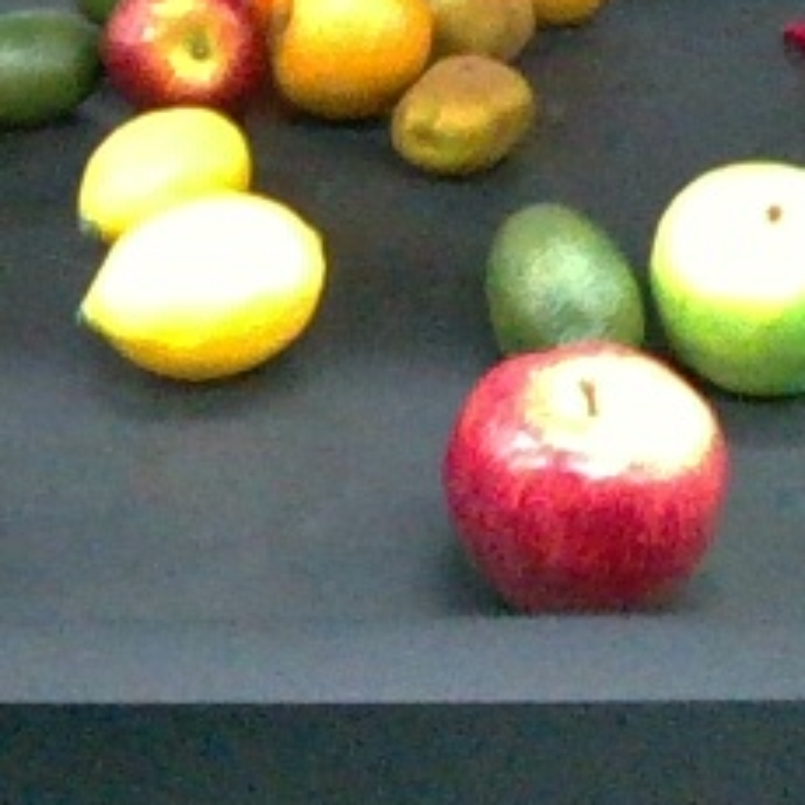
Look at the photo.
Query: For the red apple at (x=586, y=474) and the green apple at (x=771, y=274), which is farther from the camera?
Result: green apple
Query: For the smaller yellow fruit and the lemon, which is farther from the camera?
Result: smaller yellow fruit
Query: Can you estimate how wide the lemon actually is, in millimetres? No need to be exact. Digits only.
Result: 80
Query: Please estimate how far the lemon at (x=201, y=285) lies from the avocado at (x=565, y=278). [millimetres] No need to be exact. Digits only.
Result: 136
